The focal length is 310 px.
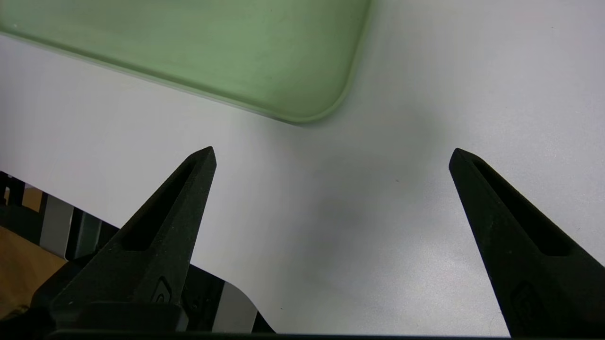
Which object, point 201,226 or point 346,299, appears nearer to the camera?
point 346,299

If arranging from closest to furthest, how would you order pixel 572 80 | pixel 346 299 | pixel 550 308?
pixel 550 308, pixel 572 80, pixel 346 299

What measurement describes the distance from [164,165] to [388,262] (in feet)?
0.65

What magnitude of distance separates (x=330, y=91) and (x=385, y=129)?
46 millimetres

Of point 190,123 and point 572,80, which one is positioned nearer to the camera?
point 572,80

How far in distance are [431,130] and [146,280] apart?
18.1cm

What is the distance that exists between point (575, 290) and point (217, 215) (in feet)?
0.74

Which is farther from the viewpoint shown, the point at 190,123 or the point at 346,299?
the point at 190,123

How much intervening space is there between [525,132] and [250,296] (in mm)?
224

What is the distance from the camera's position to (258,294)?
0.800 ft

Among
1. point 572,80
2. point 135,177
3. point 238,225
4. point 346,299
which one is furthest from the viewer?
point 135,177

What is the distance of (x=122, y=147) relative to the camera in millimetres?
274

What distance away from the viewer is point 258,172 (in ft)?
0.77

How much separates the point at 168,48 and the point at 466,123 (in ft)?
0.76

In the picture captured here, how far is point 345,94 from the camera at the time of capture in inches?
8.28

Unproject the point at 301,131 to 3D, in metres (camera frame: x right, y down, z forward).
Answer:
(-0.003, -0.030, 0.222)

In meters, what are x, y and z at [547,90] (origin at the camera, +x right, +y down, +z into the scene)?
(0.140, -0.047, 0.176)

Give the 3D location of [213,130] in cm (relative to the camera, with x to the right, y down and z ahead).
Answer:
(-7.3, -3.3, 24.4)

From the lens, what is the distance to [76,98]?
0.29 metres

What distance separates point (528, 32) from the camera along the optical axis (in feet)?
0.58

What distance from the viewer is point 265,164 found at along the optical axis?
9.17 inches

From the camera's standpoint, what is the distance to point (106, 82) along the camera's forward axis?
27.3 cm

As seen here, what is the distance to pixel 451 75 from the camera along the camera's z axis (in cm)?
19.0
